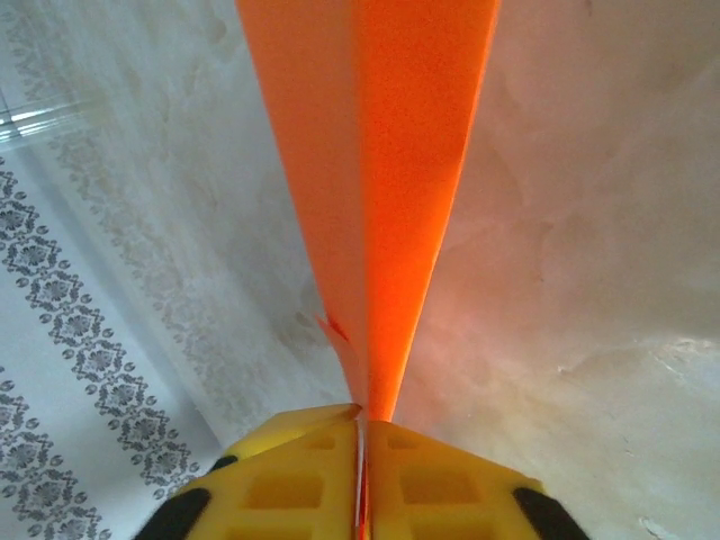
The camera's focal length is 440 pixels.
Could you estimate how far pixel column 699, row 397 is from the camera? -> 8.2 cm
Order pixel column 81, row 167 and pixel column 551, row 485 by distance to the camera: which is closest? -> Pixel column 551, row 485
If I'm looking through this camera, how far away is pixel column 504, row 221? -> 9.5 cm
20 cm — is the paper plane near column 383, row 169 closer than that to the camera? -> Yes
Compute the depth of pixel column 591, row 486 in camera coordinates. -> 11.4 cm
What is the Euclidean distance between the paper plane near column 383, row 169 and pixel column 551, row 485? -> 10.1 cm
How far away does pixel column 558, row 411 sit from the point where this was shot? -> 11.0 cm
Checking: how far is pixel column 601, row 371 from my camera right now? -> 9.5 cm
